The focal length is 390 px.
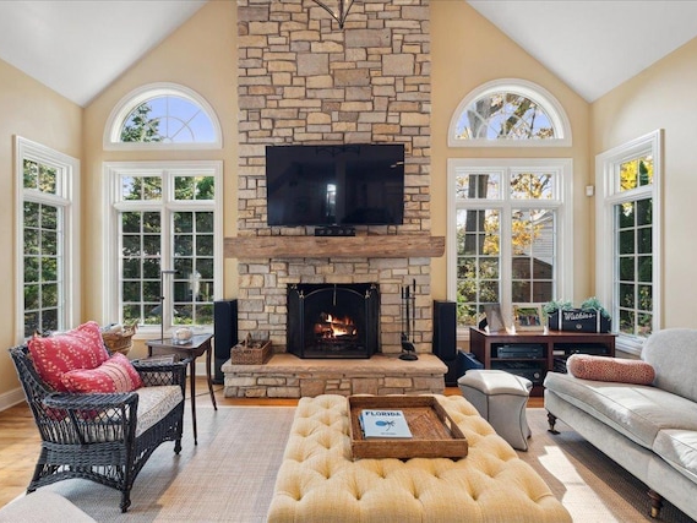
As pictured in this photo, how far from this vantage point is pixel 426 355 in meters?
4.27

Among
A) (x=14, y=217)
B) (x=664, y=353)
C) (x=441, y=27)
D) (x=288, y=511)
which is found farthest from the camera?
(x=441, y=27)

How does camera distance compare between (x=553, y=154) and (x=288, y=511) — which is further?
(x=553, y=154)

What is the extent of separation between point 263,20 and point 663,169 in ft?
14.3

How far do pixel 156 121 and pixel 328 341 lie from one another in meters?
3.50

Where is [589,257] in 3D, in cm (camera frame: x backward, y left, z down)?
(-477, -292, -4)

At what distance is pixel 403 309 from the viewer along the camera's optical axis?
14.4 feet

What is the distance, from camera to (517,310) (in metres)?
4.83

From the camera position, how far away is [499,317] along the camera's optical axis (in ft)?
14.4

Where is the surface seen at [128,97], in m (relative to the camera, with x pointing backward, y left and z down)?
(-4.71, 2.73, -2.03)

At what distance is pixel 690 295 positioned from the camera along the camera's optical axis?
11.3ft

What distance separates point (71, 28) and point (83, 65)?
484 mm

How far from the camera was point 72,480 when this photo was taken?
7.87ft

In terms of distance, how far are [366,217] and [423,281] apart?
0.97m

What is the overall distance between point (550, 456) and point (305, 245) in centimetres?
280

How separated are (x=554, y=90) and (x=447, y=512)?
4990 mm

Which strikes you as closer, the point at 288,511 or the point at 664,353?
the point at 288,511

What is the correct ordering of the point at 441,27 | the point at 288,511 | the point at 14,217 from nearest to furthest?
the point at 288,511 < the point at 14,217 < the point at 441,27

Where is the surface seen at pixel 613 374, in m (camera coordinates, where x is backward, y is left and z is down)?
(-2.84, -1.90, 0.81)

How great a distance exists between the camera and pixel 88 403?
206 centimetres

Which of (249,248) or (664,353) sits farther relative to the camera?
(249,248)

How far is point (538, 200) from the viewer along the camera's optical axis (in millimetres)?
4856

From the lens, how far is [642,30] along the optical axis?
361 centimetres
